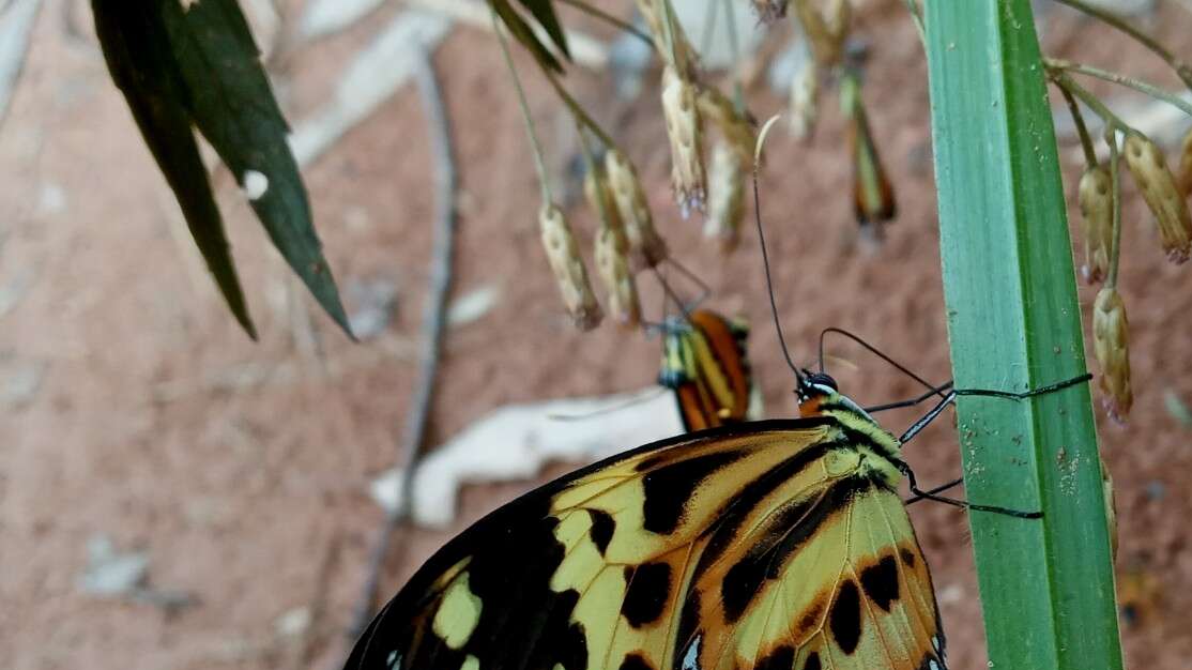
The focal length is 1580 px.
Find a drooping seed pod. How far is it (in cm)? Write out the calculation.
Location: (684, 141)
Opposite edges: (674, 70), (693, 210)
Span in the image = √((693 − 674)² + (210 − 70)²) = 141 px
Physical span ≈ 1.1 cm
Distance from the camera = focal length × physical span / span in the image = 1580 × 1.1 / 141 = 12.3 cm
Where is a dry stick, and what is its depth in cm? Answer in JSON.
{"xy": [431, 337], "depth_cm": 24.7}
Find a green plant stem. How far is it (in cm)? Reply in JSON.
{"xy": [1159, 96], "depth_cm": 11.3}
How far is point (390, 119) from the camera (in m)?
0.279
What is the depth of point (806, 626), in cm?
13.6
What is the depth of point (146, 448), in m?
0.254
